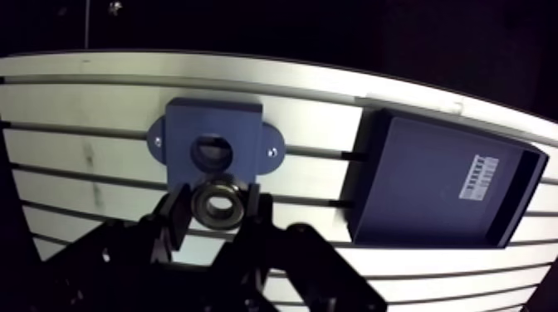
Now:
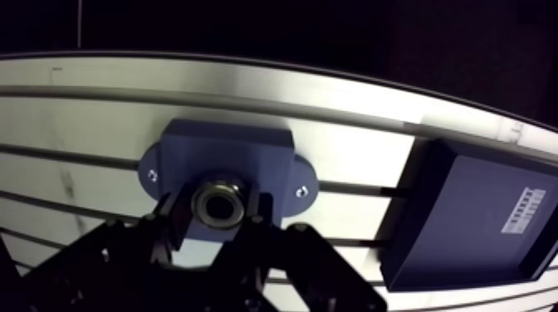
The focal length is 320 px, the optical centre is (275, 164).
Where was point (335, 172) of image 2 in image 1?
[300, 138]
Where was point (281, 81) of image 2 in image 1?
[254, 68]
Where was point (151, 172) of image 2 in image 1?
[157, 139]
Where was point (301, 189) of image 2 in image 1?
[272, 151]
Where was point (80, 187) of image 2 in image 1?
[98, 157]
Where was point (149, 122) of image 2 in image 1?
[156, 101]
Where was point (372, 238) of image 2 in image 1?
[337, 198]
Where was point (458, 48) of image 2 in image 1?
[394, 36]
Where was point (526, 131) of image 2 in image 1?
[468, 104]
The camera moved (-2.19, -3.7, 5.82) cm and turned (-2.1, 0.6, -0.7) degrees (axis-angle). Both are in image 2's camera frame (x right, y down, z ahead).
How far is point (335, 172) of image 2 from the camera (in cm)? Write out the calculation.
Same point in image 1: (300, 138)
Lens distortion: small
Without the rotation = (300, 138) rotated by (2.1, -0.6, 0.7) degrees = (297, 126)
Shift in y = 126 - 172 = -46 px
Pixels from centre = 126 - 164 = -38 px
Depth = (focal length * move down - pixels from centre * move ahead) / shift = (320 * (-3.7) - (-38) * 5.82) / (-46) = (-1184 - (-221.16)) / (-46) = -962.84 / (-46) = 20.9 cm
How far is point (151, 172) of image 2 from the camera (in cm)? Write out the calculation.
Same point in image 1: (157, 139)
Lens distortion: too large to triangulate
Depth ~ 19.5 cm
